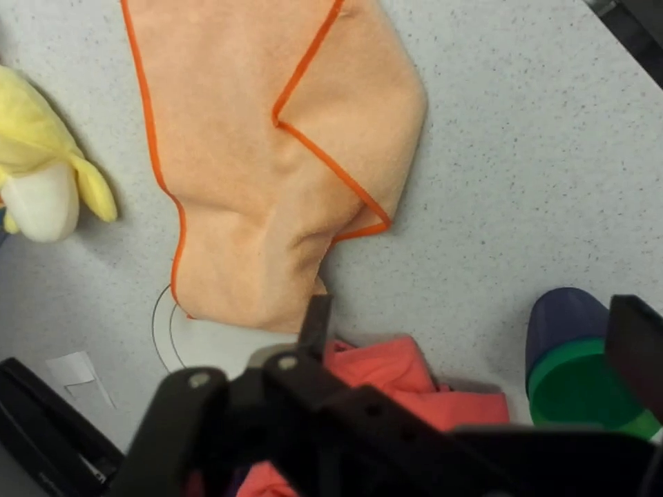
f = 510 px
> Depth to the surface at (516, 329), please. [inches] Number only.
15
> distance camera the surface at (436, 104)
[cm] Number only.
33
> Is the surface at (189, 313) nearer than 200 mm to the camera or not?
No.
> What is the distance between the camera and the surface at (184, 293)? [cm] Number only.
41
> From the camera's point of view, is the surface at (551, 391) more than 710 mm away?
No.
